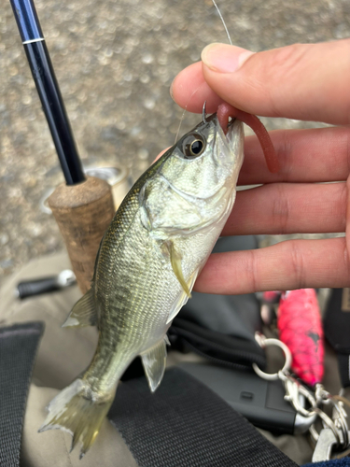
hey which is further back, the key ring at pixel (285,350) or the fish at pixel (148,270)
Answer in JSON.

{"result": "key ring"}

Edge to edge, how wide is the key ring at pixel (285,350), in meters? Answer in JSON.

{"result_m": 0.019}

Compare the fish at pixel (148,270) with the pink lure and say which is bigger. Answer in JSON.

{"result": "fish"}

Would you say the fish at pixel (148,270) is wider than 0.07 metres? Answer in JSON.

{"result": false}

In the real world, how wide is the cork rod grip, in meters? Answer in JSON.

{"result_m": 0.022}

Judging by the image, how wide do you think the pink lure is, in meters? Answer in JSON.

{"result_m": 0.020}

